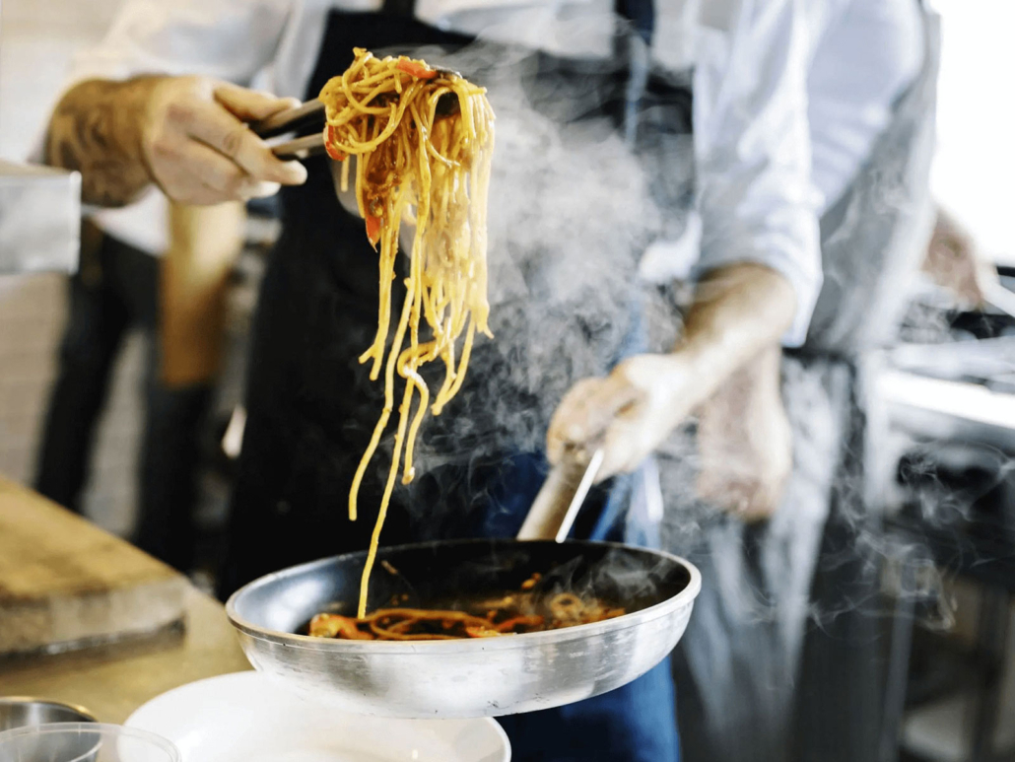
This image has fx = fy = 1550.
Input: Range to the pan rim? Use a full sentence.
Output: In this image, the depth of the pan rim is roughly 91.8 centimeters.
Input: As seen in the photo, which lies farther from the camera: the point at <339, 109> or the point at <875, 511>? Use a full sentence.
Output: Of the point at <339, 109> and the point at <875, 511>, the more remote from the camera is the point at <875, 511>.
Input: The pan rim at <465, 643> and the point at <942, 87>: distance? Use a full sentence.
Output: The straight-line distance between the pan rim at <465, 643> and the point at <942, 87> is 57.4 centimeters.
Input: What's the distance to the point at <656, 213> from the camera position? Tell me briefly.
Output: The point at <656, 213> sits 133.6 centimeters from the camera.
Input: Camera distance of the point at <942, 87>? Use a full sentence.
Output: The distance from the camera to the point at <942, 87> is 117.0 centimeters.
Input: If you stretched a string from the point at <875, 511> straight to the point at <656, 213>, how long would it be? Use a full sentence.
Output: Between the point at <875, 511> and the point at <656, 213>, the distance is 31.4 centimeters.
